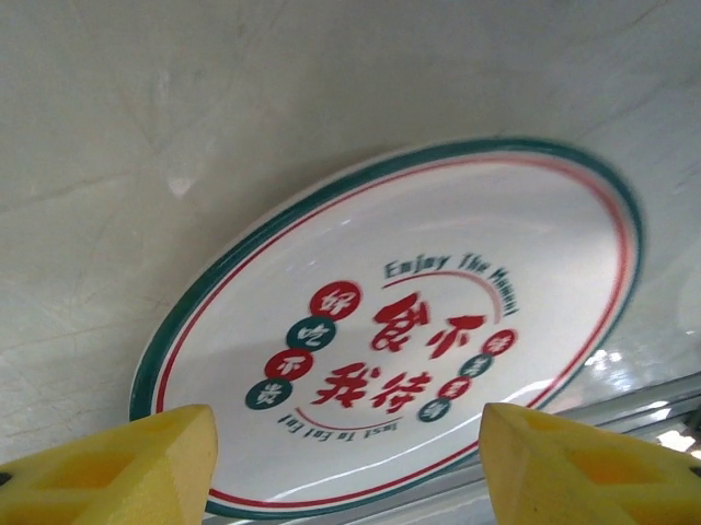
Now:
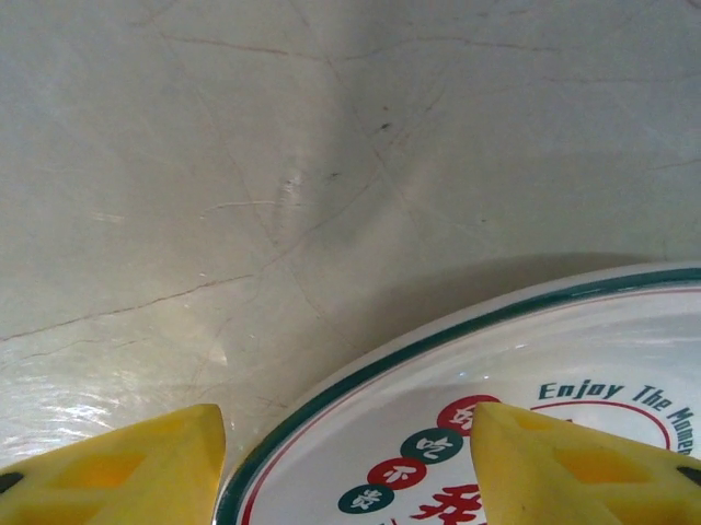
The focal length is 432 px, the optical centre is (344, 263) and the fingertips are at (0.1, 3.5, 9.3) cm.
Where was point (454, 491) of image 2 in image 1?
[341, 372]
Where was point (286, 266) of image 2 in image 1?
[162, 162]
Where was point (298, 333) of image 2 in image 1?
[178, 229]
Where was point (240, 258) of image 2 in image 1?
[118, 156]
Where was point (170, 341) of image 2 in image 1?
[52, 243]
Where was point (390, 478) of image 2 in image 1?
[284, 370]
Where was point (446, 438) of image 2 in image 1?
[322, 325]
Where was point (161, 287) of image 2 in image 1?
[40, 186]
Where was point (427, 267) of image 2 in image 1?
[286, 161]
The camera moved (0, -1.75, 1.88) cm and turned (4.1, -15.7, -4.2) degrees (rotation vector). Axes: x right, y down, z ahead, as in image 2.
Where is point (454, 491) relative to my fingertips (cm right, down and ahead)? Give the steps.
Match in image 1: (341, 372)
Lens distortion: small
Corrected for the turn = (341, 372) rotated by (-4.1, 15.7, 4.2) degrees = (454, 414)
Parallax in y = 414 − 491 = -77 px
Pixels from centre = 414 − 263 = 151 px
Depth = (focal length × move down − pixels from centre × move ahead) ÷ parallax = (432 × (-1.75) − 151 × 1.88) ÷ (-77) = (-756 − 283.88) ÷ (-77) = -1039.88 ÷ (-77) = 13.5 cm
Right of the camera = (x − centre x) × depth ÷ focal length = (454 − 344) × 13.5 ÷ 432 = 3.4 cm
Down from the camera = (y − centre y) × depth ÷ focal length = (491 − 263) × 13.5 ÷ 432 = 7.1 cm
From the fingertips = (right, down, depth) − fingertips = (3.4, 7.1, 13.5) − (0.1, 3.5, 9.3) = (3.3, 3.6, 4.2) cm
Between the fingers? no
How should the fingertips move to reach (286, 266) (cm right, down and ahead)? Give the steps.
Match in image 1: (162, 162)
Lens distortion: small
Corrected for the turn = (162, 162) rotated by (-4.1, 15.7, 4.2) degrees = (297, 192)
Parallax in y = 192 − 266 = -74 px
Pixels from centre = 192 − 263 = -71 px
Depth = (focal length × move down − pixels from centre × move ahead) ÷ parallax = (432 × (-1.75) − (-71) × 1.88) ÷ (-74) = (-756 − (-133.48)) ÷ (-74) = -622.52 ÷ (-74) = 8.4 cm
Right of the camera = (x − centre x) × depth ÷ focal length = (286 − 344) × 8.4 ÷ 432 = -1.1 cm
Down from the camera = (y − centre y) × depth ÷ focal length = (266 − 263) × 8.4 ÷ 432 = 0.1 cm
From the fingertips = (right, down, depth) − fingertips = (-1.1, 0.1, 8.4) − (0.1, 3.5, 9.3) = (-1.2, -3.4, -0.9) cm
Between the fingers? no
